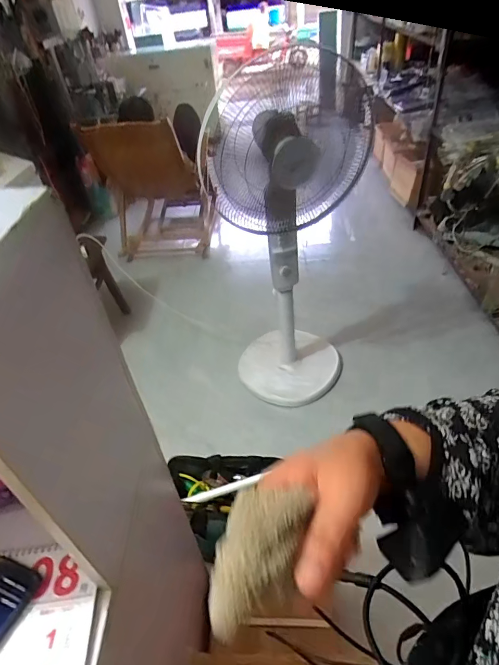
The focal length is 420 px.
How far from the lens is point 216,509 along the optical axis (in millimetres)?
1266

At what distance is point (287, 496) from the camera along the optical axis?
0.226 metres

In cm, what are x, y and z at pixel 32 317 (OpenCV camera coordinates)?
(-37.2, -2.6, 71.5)

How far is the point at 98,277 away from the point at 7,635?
193.0 cm

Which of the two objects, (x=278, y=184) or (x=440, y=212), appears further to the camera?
(x=440, y=212)

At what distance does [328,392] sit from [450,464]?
152.6 centimetres

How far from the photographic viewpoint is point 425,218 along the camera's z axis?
8.406 feet

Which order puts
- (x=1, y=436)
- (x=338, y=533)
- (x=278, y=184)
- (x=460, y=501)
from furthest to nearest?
(x=278, y=184), (x=1, y=436), (x=460, y=501), (x=338, y=533)

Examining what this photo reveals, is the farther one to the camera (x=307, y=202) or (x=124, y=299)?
(x=124, y=299)

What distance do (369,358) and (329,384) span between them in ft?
0.794

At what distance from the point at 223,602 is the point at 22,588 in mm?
444

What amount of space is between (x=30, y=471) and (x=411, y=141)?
255.7 centimetres

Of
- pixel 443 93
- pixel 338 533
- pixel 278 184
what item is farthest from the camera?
pixel 443 93

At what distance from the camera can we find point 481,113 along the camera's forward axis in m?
2.027

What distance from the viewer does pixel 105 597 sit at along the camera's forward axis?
49.8 centimetres

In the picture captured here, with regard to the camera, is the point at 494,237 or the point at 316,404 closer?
the point at 316,404

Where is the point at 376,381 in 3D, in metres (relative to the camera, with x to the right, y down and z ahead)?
(0.561, 0.217, 1.835)

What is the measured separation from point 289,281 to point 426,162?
1340mm

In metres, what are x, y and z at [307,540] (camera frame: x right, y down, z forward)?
(0.030, 0.108, 0.216)

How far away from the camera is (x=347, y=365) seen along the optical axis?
189.1 cm

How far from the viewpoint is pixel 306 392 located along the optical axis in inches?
70.42

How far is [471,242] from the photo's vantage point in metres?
2.181

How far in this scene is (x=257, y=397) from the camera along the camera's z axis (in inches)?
68.91
